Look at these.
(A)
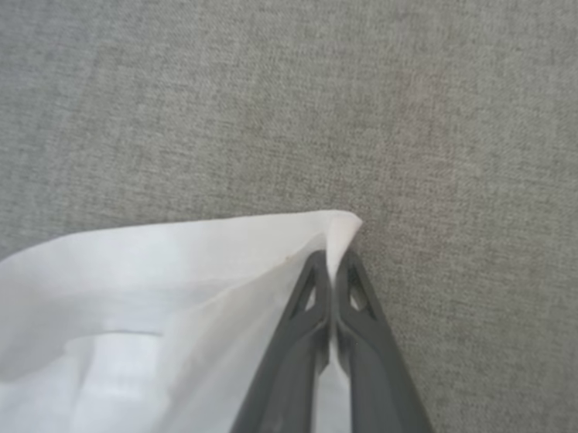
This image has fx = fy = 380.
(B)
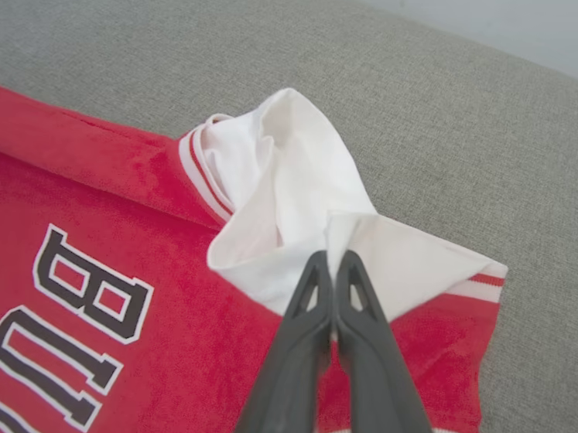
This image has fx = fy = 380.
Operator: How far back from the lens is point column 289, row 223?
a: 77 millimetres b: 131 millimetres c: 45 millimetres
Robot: b
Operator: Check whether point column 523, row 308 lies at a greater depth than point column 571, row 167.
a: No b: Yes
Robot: a
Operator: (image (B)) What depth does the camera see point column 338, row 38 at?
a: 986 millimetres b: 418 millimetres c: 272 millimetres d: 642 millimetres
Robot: c
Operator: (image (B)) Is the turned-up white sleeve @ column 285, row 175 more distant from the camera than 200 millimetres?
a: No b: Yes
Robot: a
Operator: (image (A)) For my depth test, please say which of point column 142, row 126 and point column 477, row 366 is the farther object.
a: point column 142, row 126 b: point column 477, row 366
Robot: a
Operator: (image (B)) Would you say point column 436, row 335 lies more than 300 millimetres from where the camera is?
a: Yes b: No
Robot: b
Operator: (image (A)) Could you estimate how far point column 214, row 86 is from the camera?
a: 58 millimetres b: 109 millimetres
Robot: b
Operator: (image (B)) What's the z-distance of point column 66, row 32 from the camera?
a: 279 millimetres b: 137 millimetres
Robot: a
